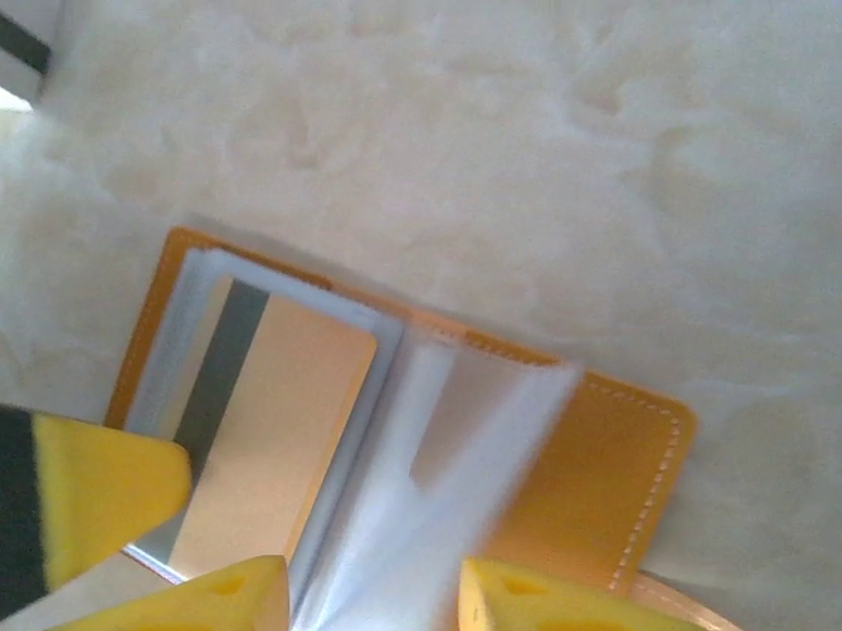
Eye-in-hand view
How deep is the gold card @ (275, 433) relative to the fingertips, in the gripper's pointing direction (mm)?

73 mm

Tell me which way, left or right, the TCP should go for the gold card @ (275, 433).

left

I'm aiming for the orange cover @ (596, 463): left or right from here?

right

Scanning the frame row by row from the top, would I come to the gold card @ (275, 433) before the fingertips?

yes

